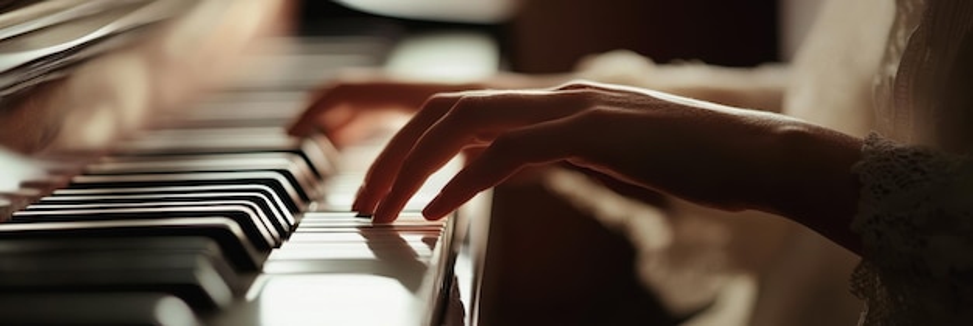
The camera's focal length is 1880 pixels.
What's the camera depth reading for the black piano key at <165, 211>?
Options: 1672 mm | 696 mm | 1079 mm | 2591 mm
696 mm
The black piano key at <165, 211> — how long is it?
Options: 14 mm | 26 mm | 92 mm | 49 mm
92 mm
